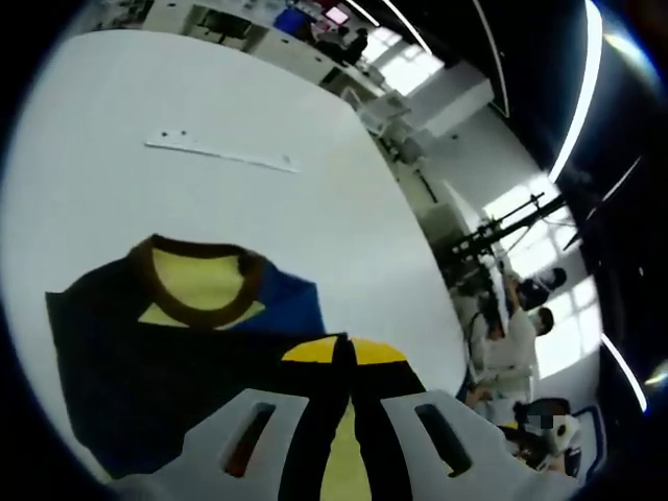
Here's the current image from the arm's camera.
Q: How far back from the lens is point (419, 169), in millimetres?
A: I'd say 4505 millimetres.
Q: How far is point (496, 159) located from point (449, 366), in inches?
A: They're about 179.2 inches apart.
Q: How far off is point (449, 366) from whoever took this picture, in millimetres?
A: About 445 millimetres from the camera.
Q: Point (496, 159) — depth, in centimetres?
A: It's 340.1 centimetres away.
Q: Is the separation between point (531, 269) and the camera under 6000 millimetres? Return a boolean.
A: True
